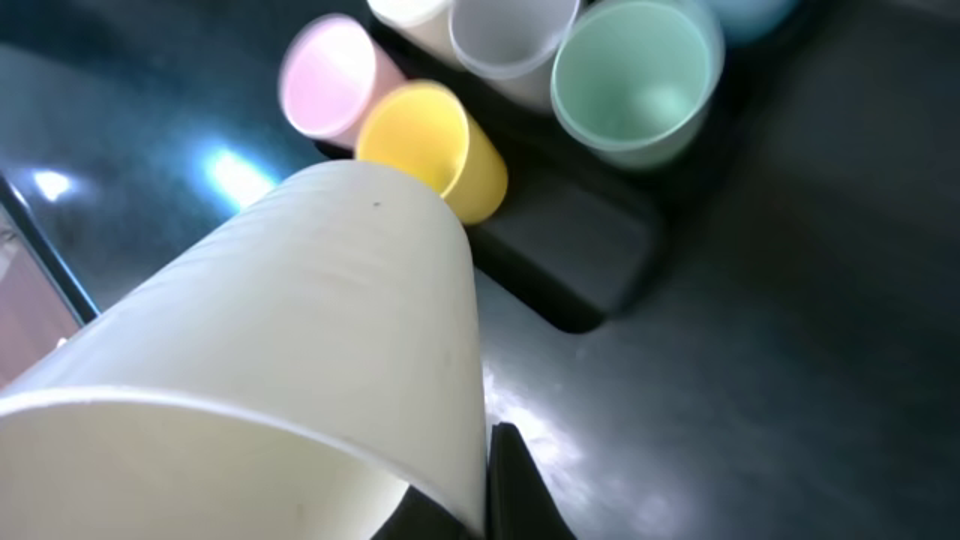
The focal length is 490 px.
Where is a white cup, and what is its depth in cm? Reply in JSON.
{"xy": [185, 387], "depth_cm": 5.7}
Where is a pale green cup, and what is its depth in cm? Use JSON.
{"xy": [638, 66], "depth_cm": 25.7}
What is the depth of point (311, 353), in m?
0.068
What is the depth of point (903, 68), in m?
0.255
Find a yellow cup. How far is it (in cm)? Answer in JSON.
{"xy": [422, 137], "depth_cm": 30.6}
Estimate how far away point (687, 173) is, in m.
0.293
